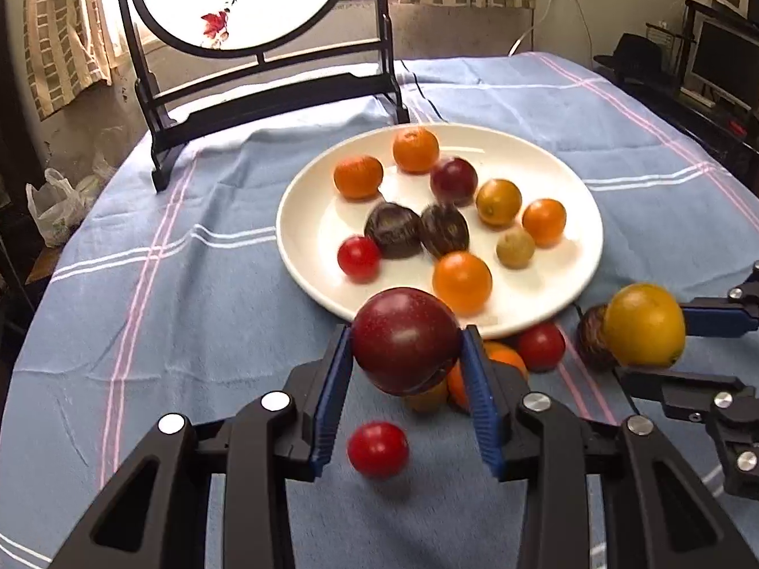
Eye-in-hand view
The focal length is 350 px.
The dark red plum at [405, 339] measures 35mm across.
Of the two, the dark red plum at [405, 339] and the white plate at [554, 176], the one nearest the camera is the dark red plum.
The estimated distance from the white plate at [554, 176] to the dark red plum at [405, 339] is 260mm.
